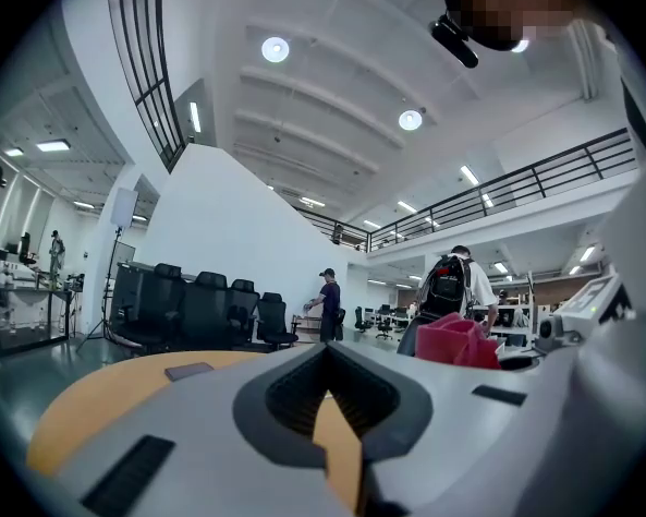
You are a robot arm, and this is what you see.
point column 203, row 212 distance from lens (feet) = 9
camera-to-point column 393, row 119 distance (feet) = 17
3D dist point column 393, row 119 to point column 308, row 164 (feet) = 15
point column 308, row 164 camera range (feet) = 26
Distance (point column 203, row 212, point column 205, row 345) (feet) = 8
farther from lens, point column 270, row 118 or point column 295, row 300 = point column 270, row 118
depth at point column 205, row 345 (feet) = 5
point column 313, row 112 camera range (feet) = 18
